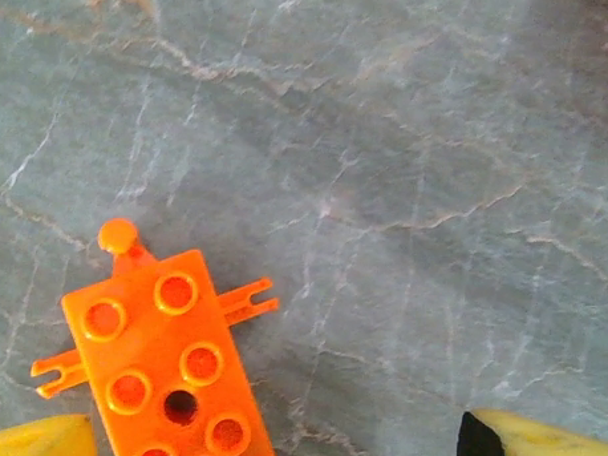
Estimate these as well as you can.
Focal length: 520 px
Query: Tell me the distance between the camera and point <393, 311>. Reply in plain English.
Result: Point <393, 311> lies at roughly 14.2 cm from the camera.
Query: Is point <422, 8> nearer than 10 cm to the camera or not? (Y/N)
Result: N
Query: In this picture, how far from the camera is point <332, 194>? Reply in plain English.
Result: The z-distance from the camera to point <332, 194> is 14.3 cm.
